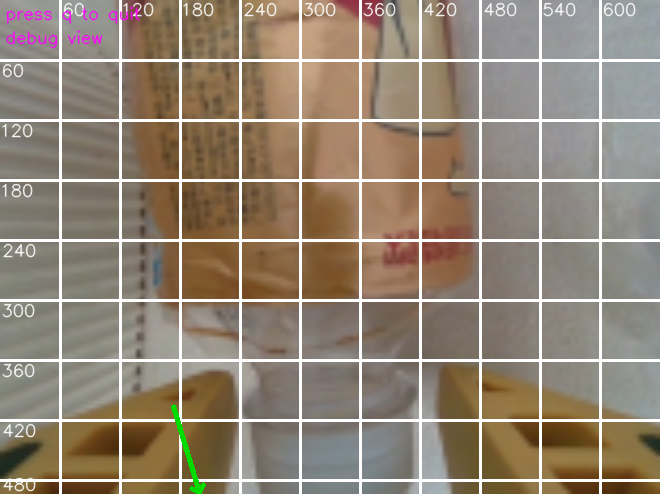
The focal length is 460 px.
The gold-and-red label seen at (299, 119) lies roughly 59 mm from the fingertips.
